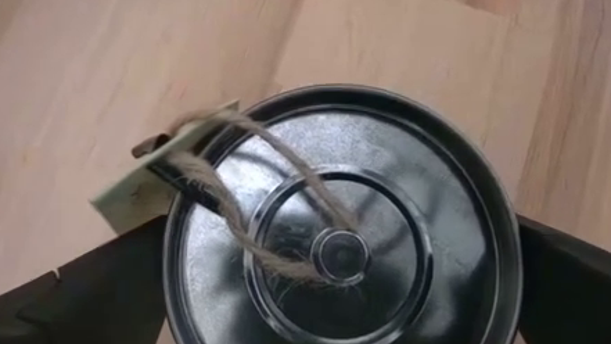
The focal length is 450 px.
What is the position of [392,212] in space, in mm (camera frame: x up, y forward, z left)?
(-9, 98, -19)

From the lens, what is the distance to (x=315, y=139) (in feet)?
0.332

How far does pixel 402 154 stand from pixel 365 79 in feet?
0.338

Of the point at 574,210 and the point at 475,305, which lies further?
the point at 574,210

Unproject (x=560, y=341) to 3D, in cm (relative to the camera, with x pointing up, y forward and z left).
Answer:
(-3.1, 8.5, -4.7)

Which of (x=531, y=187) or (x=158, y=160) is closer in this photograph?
(x=158, y=160)

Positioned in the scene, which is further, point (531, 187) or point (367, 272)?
point (531, 187)

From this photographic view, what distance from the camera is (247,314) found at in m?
0.093

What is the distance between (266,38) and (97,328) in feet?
0.514

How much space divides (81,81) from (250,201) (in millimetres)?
141

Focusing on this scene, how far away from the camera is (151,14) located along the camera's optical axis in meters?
0.203

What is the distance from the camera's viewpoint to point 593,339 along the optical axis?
77 mm

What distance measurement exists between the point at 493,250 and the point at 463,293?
1.2cm

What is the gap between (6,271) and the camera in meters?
0.179

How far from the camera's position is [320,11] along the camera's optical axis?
20.5 cm

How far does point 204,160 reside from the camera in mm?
97

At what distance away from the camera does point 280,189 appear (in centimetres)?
9.7

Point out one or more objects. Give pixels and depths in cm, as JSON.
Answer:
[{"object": "paper tag", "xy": [154, 181], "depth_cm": 9.7}]
